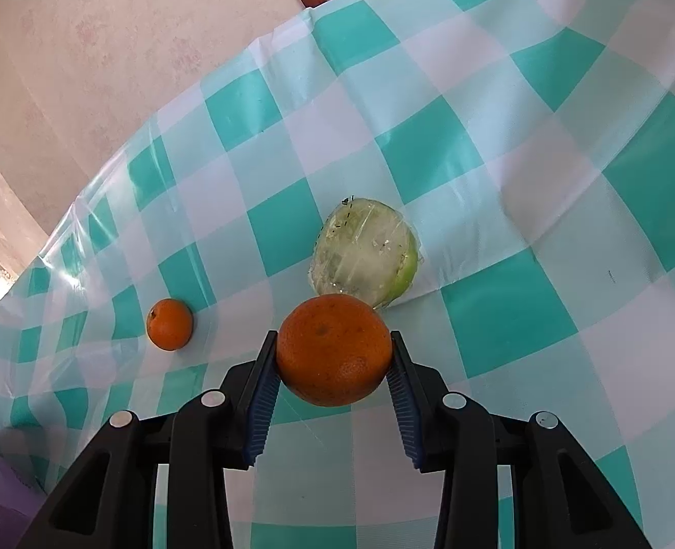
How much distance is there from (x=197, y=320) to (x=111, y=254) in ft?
0.509

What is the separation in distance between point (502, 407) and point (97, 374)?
0.392 m

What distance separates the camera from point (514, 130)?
0.499ft

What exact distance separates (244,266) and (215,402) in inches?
6.90

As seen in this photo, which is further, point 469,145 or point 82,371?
point 82,371

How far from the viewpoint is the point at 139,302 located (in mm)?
291

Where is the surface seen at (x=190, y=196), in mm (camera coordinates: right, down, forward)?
(-130, -68, 251)

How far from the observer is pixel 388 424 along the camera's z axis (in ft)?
0.424

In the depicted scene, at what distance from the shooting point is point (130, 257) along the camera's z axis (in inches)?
11.17

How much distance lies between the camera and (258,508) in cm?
12.3

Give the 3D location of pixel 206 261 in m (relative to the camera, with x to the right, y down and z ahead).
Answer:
(-0.112, -0.010, 0.253)

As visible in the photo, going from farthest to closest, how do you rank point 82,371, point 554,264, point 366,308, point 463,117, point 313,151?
point 82,371 > point 313,151 > point 463,117 > point 554,264 > point 366,308

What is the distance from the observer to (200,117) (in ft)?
0.770

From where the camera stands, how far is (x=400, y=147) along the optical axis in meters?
0.191

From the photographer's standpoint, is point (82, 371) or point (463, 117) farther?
point (82, 371)

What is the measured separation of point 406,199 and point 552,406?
14.0cm

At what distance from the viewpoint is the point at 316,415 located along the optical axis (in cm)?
15.0
